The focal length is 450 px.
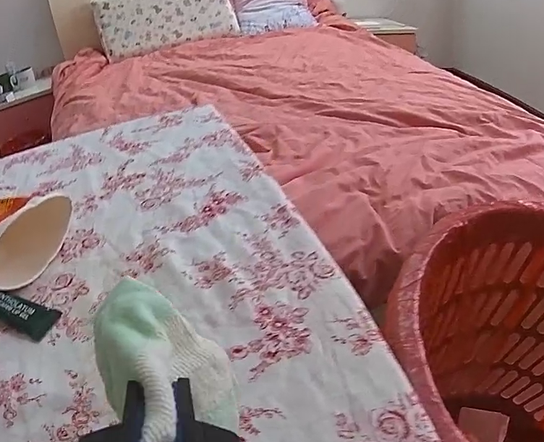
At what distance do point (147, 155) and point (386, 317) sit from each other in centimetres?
27.2

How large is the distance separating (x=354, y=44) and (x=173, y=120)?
1596mm

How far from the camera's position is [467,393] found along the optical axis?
427mm

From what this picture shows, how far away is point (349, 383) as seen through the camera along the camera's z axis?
0.654ft

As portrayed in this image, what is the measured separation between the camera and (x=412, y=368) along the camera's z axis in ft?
0.708

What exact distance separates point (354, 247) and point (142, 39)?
5.676 ft

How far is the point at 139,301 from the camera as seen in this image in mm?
135

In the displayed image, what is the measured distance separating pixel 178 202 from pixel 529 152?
38.90 inches

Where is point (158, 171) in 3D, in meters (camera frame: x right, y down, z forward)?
(-0.099, -0.045, 0.386)

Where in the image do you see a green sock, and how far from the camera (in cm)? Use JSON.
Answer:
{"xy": [155, 345], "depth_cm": 12.1}

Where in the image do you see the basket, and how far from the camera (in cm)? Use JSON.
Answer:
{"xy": [451, 280], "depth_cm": 33.7}

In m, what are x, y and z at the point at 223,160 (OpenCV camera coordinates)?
(-0.041, -0.054, 0.394)

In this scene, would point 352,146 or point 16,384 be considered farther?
point 352,146

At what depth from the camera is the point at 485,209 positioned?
328mm

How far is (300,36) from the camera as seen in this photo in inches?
78.14

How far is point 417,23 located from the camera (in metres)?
2.815

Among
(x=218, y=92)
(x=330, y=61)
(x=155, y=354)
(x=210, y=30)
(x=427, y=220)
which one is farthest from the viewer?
(x=210, y=30)

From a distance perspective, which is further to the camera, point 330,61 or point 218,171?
point 330,61

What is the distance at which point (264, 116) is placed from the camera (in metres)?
1.208
